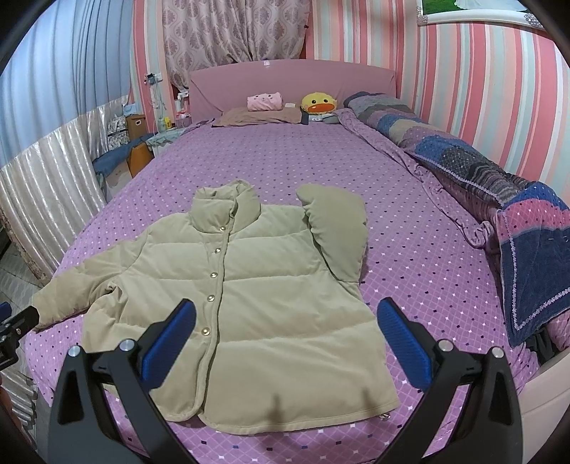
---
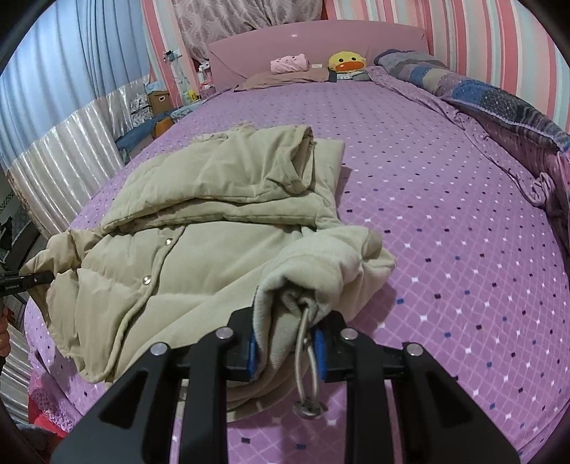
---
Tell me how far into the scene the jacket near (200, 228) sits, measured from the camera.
0.29 m

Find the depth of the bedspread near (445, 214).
0.30 m

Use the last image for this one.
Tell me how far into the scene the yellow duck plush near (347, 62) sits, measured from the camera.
1.25 m

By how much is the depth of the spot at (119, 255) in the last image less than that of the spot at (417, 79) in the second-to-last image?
1.00 m

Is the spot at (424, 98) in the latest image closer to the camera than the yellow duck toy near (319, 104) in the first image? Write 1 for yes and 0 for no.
1

